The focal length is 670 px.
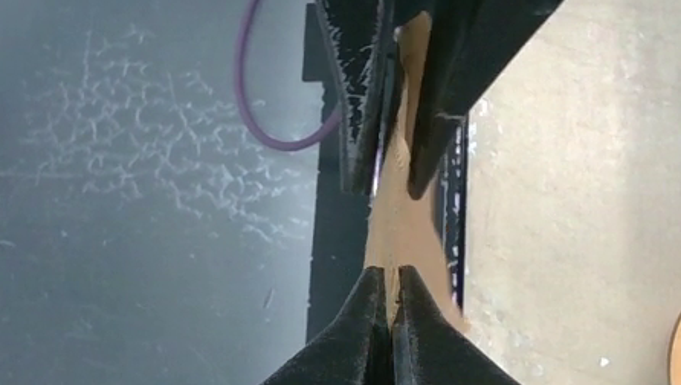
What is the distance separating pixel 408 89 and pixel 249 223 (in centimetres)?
38.2

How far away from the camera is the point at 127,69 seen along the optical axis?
58.8 cm

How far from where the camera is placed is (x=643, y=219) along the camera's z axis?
17.22 inches

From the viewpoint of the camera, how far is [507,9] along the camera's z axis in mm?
127

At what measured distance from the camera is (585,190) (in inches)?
17.87

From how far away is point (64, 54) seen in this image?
0.613m

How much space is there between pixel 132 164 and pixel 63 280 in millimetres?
112

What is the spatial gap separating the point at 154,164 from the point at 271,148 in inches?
4.11

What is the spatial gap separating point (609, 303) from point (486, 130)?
0.494ft

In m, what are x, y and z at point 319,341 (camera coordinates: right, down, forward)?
(-0.003, 0.022, 0.097)

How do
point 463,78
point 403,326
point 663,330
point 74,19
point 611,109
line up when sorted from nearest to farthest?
point 403,326 → point 463,78 → point 663,330 → point 611,109 → point 74,19

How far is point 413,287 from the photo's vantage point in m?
0.121

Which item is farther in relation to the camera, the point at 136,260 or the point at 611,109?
the point at 136,260

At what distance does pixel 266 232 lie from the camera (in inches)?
20.46

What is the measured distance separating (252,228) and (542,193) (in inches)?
8.74

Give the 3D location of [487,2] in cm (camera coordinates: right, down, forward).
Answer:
(2.8, -3.6, 12.5)

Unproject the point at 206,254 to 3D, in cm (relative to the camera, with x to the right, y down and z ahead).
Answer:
(-10.4, 4.9, 53.2)

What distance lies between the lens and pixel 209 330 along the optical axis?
520mm

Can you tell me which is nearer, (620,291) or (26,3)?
(620,291)

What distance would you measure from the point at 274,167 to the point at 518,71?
0.201 metres

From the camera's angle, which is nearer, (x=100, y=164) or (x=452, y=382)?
(x=452, y=382)

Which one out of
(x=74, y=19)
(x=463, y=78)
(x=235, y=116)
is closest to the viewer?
(x=463, y=78)

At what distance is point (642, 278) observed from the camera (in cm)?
43.1
